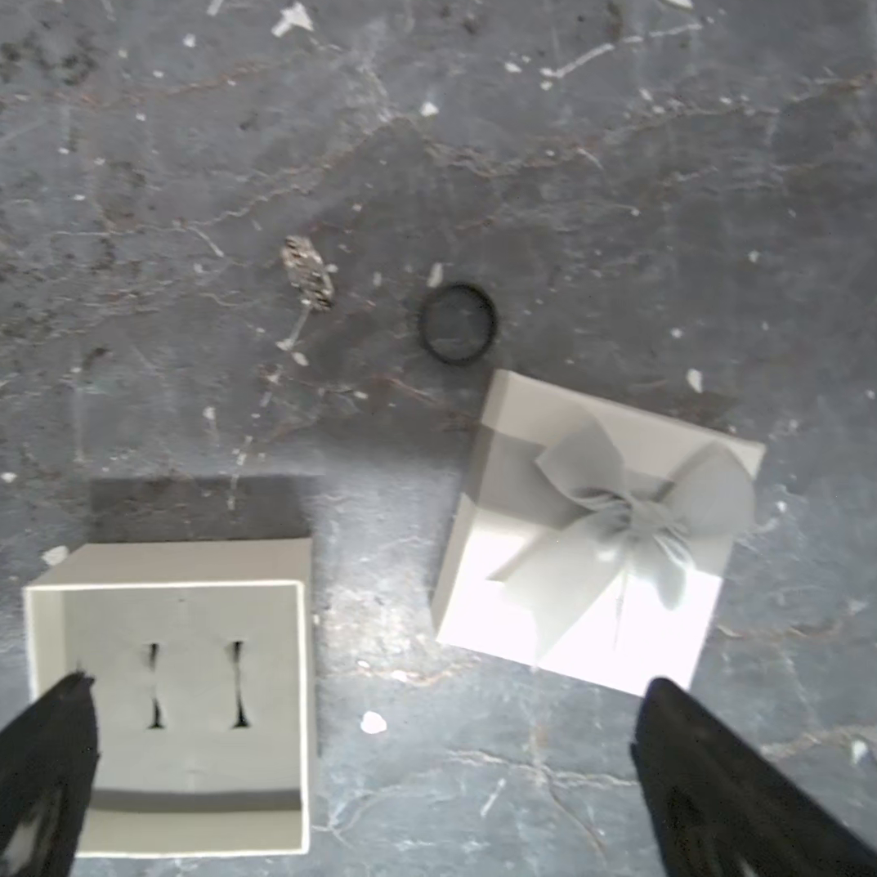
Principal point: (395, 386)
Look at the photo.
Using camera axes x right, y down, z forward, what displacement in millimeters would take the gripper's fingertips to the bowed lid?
(36, 8, 59)
